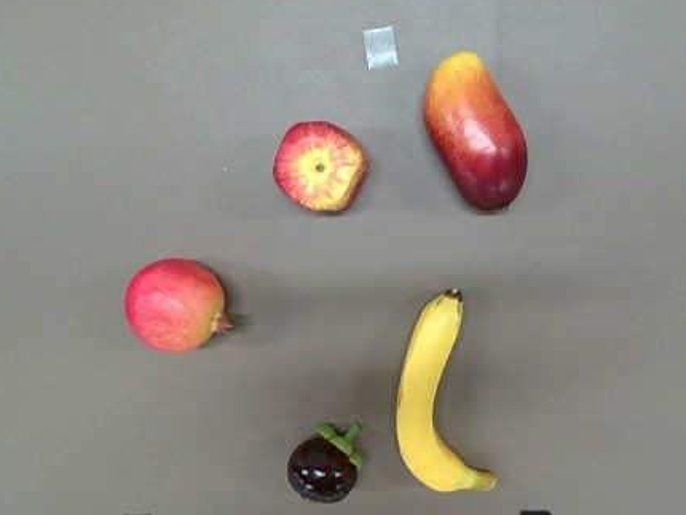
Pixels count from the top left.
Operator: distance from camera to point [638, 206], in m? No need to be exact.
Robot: Roughly 0.50 m.
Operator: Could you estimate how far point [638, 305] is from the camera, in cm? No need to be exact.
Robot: Close to 51 cm.
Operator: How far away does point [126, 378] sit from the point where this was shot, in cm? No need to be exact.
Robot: Roughly 57 cm from the viewpoint.
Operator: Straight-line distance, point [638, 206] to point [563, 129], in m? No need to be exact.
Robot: Close to 0.09 m.
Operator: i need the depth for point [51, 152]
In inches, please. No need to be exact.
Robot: 21 in.
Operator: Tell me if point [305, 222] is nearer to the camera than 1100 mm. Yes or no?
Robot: yes
